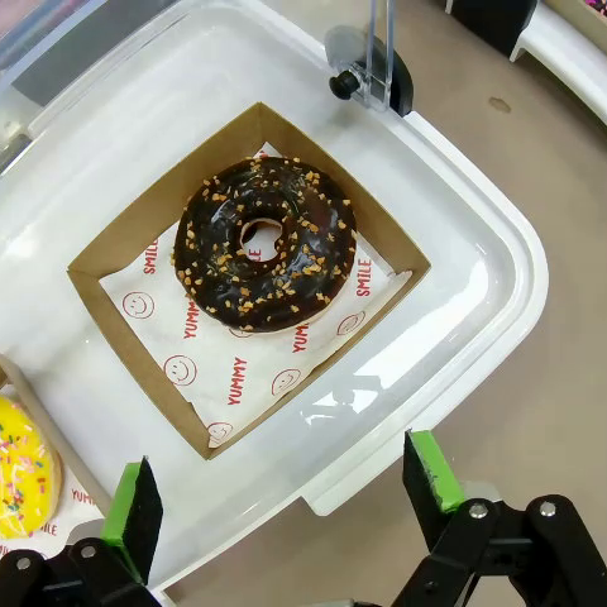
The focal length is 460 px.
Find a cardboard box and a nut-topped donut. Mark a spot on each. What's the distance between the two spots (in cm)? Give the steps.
Cardboard box: pixel (156, 209), depth ≈ 24.7 cm
Nut-topped donut: pixel (275, 294), depth ≈ 21.0 cm
Difference across the image ≈ 8.1 cm
Depth difference = 24.7 - 21.0 = 3.7 cm
Distance = √(difference across the image² + depth difference²) = √(8.1² + 3.7²) = 8.9 cm
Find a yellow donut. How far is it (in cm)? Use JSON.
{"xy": [1, 467], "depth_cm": 22.4}
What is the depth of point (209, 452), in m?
0.235
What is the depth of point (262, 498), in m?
0.225
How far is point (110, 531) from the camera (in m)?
0.100
